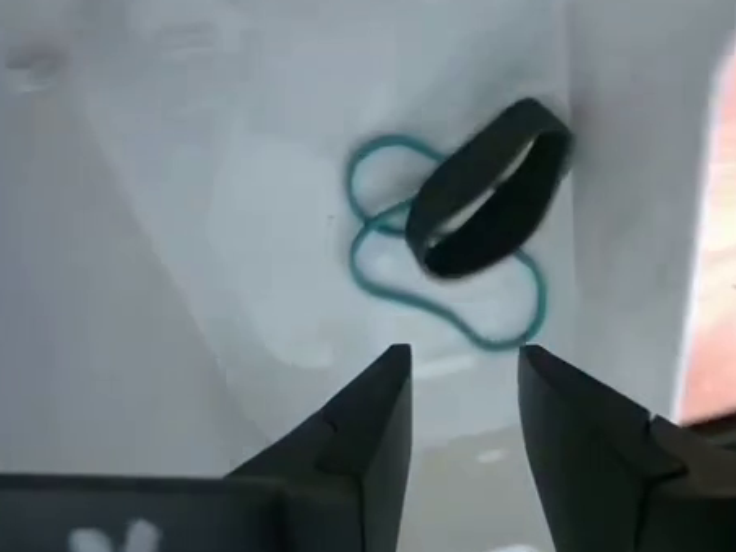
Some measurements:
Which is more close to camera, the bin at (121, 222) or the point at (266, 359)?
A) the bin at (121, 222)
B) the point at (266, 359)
A)
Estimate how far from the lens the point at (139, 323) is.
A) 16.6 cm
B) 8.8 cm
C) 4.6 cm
A)
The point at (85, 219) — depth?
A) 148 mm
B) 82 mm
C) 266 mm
A)
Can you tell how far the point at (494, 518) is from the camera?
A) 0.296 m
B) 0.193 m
B)
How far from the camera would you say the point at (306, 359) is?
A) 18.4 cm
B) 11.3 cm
A)
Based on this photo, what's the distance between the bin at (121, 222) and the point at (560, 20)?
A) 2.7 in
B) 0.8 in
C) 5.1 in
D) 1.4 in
C)
